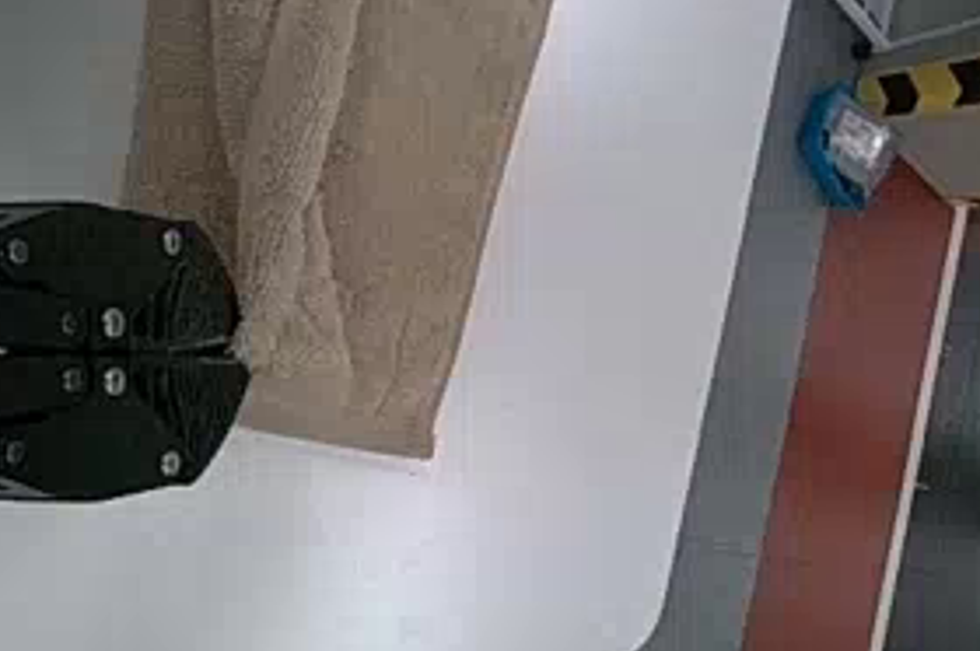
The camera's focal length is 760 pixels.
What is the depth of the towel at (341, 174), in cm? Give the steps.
Physical size ≈ 15.7 cm
Opposite edges: (132, 149), (494, 194)
Apparent size = √((494 − 132)² + (194 − 149)²) = 365 px
Distance = focal length × physical size ÷ apparent size = 760 × 15.7 ÷ 365 = 32.7 cm
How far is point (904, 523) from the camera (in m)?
2.670
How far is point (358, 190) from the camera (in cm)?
32.2
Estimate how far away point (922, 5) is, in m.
2.076
